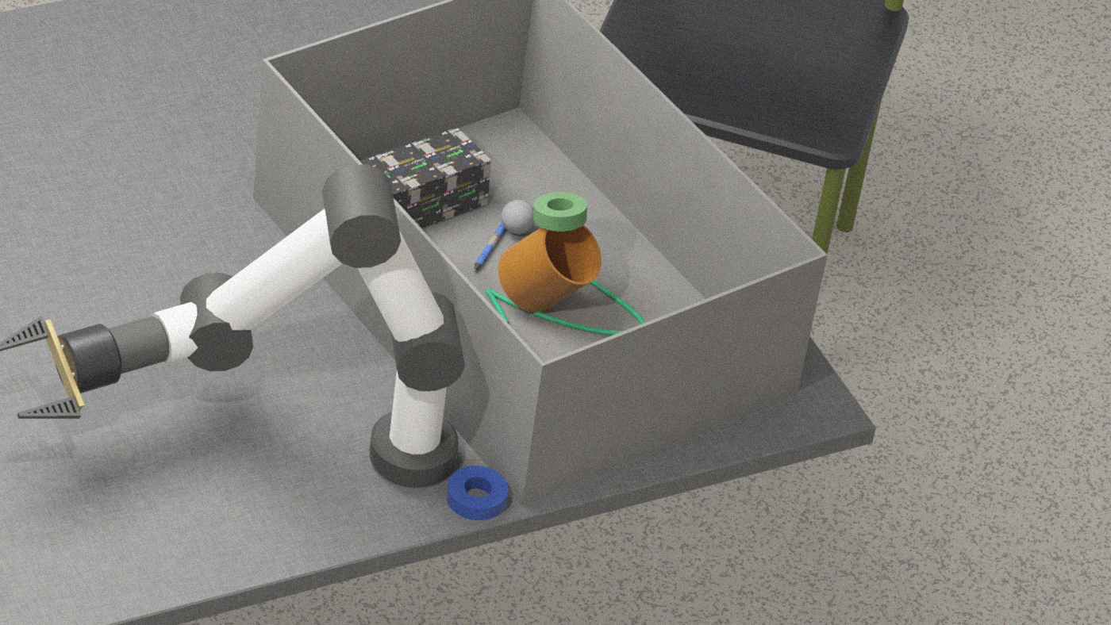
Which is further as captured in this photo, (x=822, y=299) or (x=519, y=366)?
(x=822, y=299)

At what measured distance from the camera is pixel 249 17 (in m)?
4.572

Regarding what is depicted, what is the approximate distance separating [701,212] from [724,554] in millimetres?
1058

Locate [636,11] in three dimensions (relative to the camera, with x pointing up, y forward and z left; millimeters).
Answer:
(462, 5331, -125)

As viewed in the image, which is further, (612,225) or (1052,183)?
(1052,183)

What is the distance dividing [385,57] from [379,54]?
1.2cm

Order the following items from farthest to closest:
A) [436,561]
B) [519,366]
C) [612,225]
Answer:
[436,561] > [612,225] > [519,366]

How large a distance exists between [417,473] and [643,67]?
1.425m

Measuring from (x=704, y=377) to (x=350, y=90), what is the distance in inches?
23.93

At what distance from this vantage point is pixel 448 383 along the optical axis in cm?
387.2

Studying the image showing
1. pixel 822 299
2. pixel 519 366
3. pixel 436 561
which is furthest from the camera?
pixel 822 299

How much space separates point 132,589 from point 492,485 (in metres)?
0.434

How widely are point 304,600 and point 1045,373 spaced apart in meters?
1.296

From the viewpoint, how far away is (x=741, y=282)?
4176 millimetres

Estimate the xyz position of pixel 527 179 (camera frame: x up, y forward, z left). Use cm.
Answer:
(16.8, 438.7, 3.6)

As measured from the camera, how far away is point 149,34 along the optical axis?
14.838 feet

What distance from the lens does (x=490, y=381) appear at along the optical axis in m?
3.935

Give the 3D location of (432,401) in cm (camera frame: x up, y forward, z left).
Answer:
(-10.0, 390.7, 13.9)

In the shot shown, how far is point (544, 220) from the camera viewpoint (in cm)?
411.5

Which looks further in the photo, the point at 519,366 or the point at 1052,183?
the point at 1052,183

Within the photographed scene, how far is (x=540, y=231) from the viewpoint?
13.562 feet

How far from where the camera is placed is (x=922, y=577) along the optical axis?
5151 mm

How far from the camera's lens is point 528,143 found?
4.439 meters
